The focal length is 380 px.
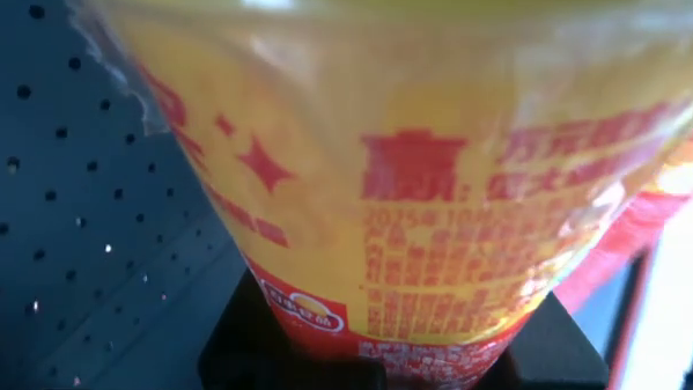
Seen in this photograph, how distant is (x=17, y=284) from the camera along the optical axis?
0.199 meters

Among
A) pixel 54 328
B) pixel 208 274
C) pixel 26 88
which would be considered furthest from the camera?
pixel 208 274

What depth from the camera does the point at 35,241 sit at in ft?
0.650

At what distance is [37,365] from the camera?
225 mm

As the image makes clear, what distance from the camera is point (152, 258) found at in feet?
0.875

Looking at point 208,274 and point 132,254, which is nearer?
point 132,254

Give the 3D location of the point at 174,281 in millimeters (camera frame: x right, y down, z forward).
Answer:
(-135, 68, 294)

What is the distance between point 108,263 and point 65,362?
72 millimetres

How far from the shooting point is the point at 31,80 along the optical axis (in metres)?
0.170

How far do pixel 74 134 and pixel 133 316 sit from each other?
14.5 cm

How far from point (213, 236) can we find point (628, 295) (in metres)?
0.340

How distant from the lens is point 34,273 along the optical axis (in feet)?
0.668

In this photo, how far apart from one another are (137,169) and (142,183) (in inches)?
0.44

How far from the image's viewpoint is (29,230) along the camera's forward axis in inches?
7.62

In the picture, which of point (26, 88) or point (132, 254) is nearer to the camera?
point (26, 88)

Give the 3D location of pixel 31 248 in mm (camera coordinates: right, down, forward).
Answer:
(-167, 28, 198)

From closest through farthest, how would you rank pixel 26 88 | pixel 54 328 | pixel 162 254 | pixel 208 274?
pixel 26 88
pixel 54 328
pixel 162 254
pixel 208 274

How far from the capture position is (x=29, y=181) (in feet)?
0.606

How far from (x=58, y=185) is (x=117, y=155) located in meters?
0.033

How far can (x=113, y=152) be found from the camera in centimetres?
21.3

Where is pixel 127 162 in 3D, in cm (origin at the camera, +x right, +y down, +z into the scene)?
(-13.0, -1.9, 22.3)

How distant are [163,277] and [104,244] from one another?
61 millimetres
